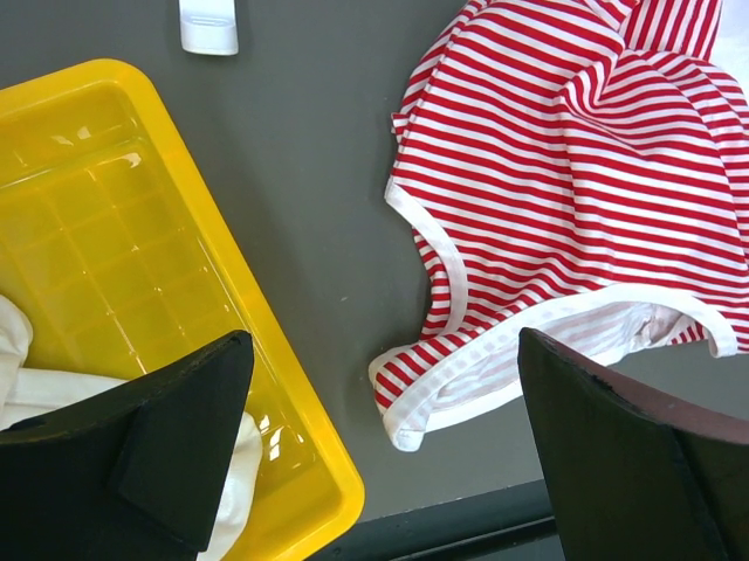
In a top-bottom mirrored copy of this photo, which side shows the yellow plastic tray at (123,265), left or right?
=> left
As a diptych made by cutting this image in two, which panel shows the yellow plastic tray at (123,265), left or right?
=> left
